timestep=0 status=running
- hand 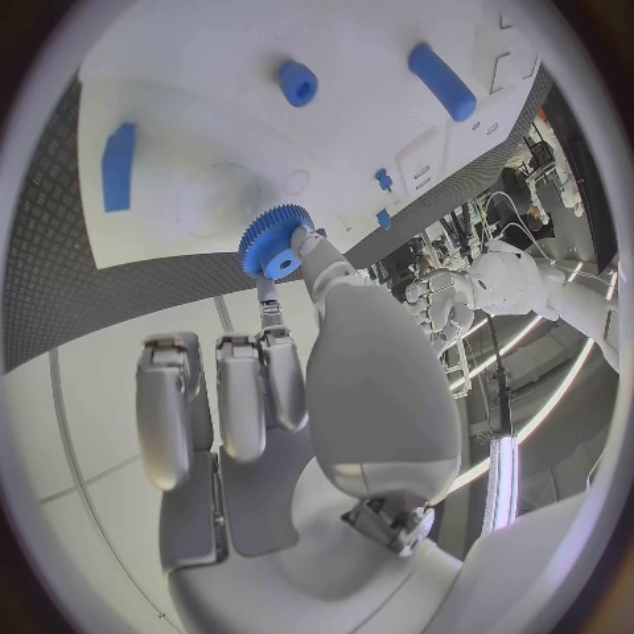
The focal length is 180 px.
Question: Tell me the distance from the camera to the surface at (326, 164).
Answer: About 127 millimeters.

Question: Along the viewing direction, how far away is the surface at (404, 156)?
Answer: About 140 millimeters.

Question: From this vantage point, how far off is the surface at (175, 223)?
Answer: About 100 millimeters.

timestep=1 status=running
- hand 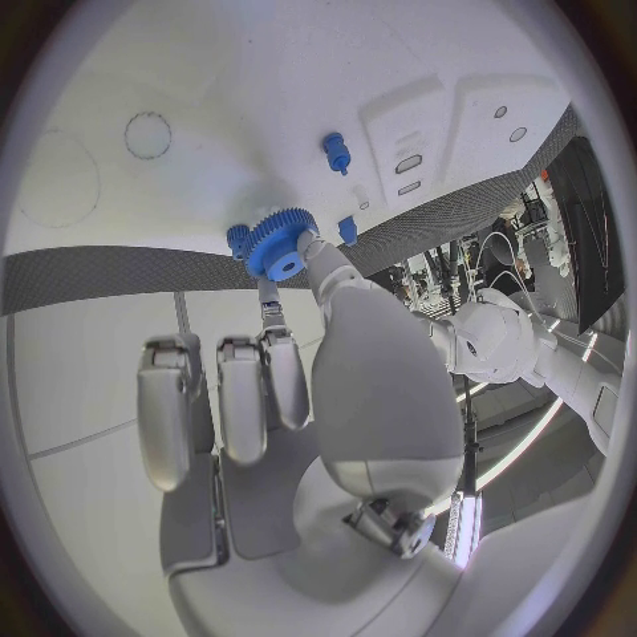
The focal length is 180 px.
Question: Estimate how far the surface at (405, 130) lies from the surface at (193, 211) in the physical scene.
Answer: About 153 millimeters.

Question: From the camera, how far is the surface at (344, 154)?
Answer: About 89 millimeters.

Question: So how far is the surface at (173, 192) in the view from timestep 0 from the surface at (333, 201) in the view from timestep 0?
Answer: About 156 millimeters.

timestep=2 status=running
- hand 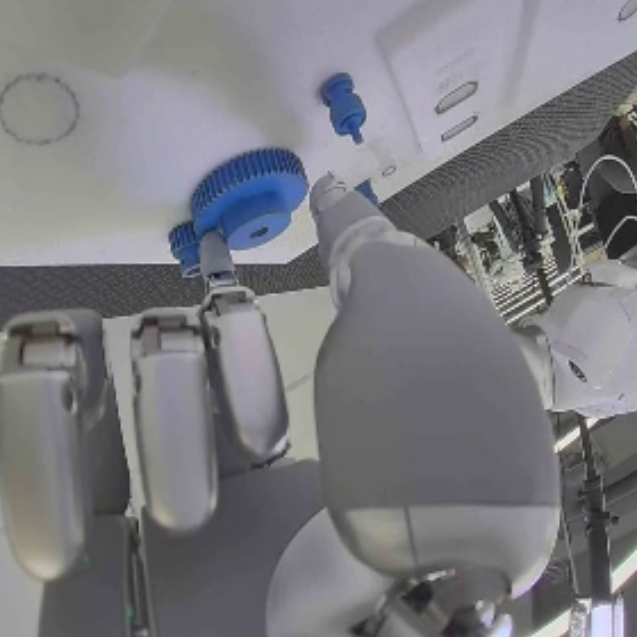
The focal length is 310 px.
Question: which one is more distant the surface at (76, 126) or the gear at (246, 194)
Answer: The gear at (246, 194).

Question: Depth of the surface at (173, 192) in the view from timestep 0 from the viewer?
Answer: About 79 millimeters.

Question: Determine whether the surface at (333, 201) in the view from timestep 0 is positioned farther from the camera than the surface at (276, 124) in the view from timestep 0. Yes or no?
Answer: Yes.

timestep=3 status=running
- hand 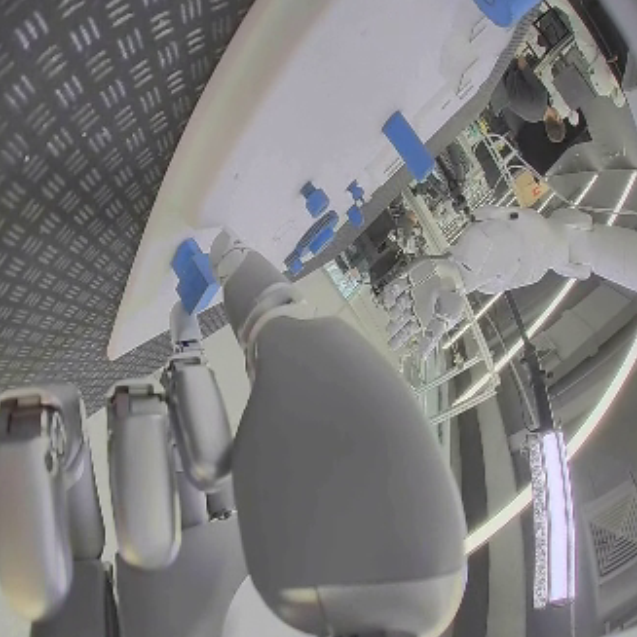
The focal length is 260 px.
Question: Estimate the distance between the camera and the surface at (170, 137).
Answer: About 75 millimeters.

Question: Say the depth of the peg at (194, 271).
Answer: About 115 millimeters.

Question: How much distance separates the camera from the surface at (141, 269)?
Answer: About 102 millimeters.

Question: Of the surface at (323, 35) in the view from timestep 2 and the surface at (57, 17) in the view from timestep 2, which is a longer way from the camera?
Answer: The surface at (323, 35) in the view from timestep 2.

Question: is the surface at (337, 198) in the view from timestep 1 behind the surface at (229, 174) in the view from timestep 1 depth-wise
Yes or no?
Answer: Yes.

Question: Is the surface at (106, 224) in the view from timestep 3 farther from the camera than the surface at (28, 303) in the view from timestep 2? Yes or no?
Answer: No.

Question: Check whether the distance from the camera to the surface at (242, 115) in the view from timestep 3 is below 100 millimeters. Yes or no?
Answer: Yes.

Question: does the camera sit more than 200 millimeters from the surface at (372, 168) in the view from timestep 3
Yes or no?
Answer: Yes.

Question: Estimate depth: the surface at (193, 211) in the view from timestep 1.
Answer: About 104 millimeters.

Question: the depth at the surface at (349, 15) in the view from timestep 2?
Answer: About 76 millimeters.

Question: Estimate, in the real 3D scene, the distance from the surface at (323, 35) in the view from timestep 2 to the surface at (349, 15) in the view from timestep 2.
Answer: About 10 millimeters.

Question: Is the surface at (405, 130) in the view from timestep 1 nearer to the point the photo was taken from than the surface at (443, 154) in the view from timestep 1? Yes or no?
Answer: Yes.

